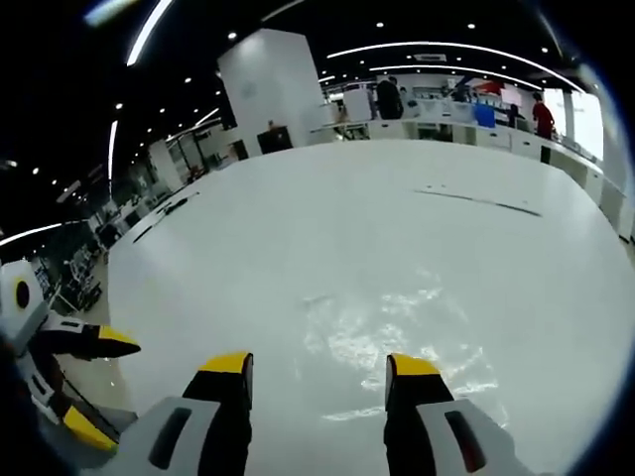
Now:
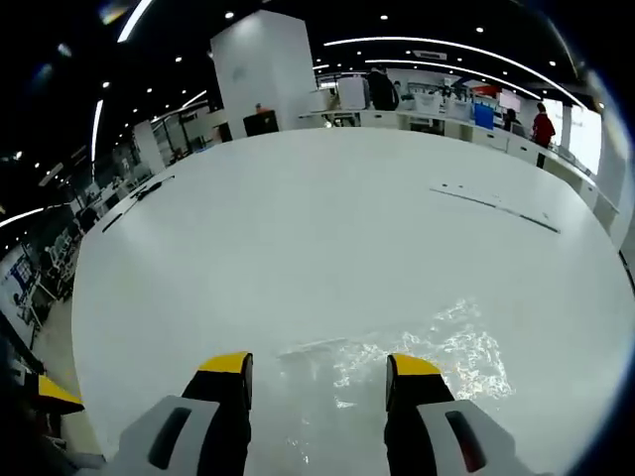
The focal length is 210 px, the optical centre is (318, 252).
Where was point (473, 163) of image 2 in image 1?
[464, 163]
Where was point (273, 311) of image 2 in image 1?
[291, 281]
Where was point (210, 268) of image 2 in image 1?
[243, 258]
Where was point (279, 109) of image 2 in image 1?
[291, 125]
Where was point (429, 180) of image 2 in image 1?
[417, 183]
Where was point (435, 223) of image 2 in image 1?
[415, 216]
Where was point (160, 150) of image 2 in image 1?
[176, 168]
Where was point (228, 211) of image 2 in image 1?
[254, 219]
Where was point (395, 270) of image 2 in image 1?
[379, 250]
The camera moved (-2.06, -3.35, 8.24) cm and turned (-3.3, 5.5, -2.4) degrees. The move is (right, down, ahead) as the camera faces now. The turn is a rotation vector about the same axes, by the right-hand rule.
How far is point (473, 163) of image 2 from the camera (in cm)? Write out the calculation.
Same point in image 1: (464, 163)
Lens distortion: too large to triangulate
Estimated depth: about 42.2 cm
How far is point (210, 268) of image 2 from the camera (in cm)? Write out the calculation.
Same point in image 1: (243, 258)
Lens distortion: too large to triangulate
Estimated depth: about 23.7 cm
